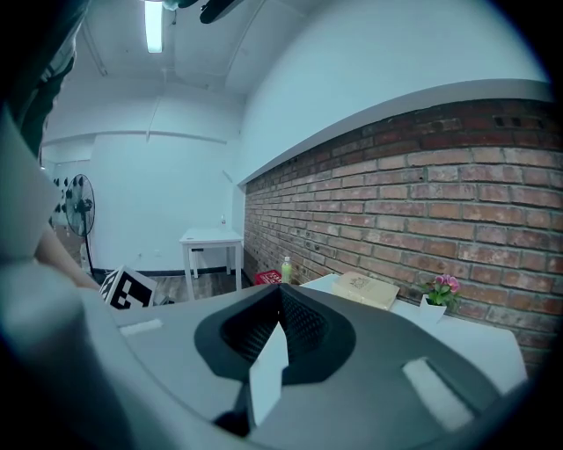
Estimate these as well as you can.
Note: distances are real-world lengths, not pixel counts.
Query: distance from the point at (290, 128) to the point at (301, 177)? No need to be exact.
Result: about 32 centimetres
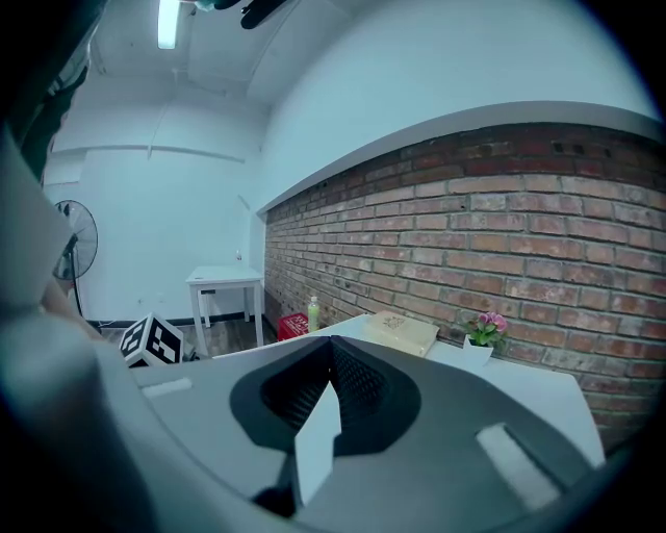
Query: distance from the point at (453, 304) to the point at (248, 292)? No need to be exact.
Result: about 207 centimetres
